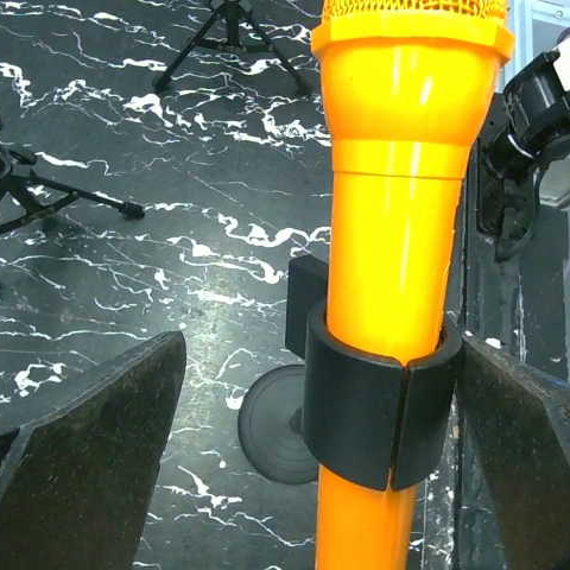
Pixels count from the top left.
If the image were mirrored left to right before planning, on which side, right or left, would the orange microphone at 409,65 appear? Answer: left
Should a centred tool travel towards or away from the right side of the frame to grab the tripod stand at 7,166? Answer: away from
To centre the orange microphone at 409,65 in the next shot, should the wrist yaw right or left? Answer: right
